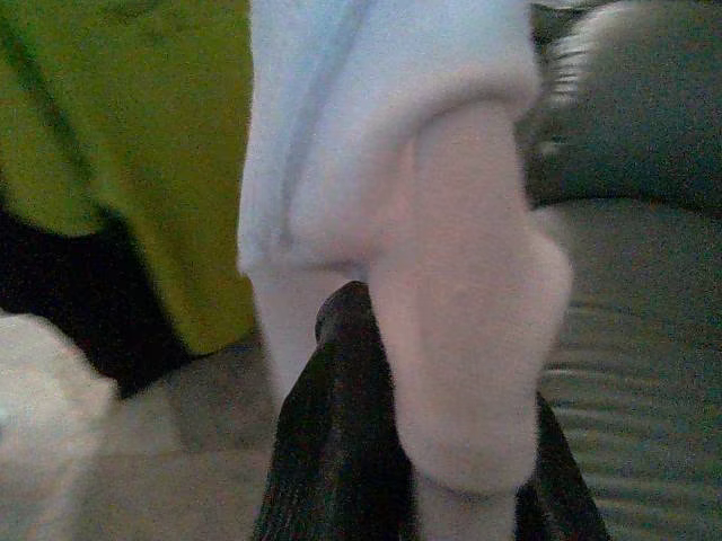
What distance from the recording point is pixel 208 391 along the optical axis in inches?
31.08

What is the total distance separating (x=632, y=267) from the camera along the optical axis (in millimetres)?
416

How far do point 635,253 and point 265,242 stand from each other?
0.445 meters

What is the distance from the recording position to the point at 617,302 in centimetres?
39.9

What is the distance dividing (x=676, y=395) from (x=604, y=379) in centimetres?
5.0

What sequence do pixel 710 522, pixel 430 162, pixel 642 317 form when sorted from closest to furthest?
pixel 430 162
pixel 710 522
pixel 642 317

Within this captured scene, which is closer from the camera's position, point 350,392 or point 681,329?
point 350,392

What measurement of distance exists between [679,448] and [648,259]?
17.1cm

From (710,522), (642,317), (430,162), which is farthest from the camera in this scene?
(642,317)

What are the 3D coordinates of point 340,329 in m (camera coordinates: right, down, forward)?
(-0.003, 0.009, 0.068)

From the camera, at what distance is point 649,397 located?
0.346m

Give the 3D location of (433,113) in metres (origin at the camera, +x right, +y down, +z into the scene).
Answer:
(0.009, -0.018, 0.054)

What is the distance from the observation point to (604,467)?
0.326 metres

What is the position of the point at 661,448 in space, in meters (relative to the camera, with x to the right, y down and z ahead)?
(0.218, 0.131, 0.323)

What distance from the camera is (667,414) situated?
33.7cm

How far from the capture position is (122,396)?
0.785m

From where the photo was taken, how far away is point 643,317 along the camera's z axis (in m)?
0.385

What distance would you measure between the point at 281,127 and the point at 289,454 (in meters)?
0.045

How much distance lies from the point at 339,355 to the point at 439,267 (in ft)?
0.065

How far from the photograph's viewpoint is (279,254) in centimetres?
7.5

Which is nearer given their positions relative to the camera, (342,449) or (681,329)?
(342,449)

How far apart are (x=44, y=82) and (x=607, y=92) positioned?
0.493 m

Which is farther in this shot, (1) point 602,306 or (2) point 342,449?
(1) point 602,306
